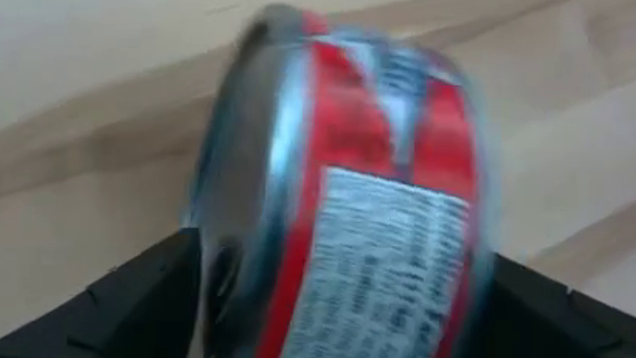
The straight-line distance between the gripper tips and the short can at (366, 231) is 4.3 centimetres.
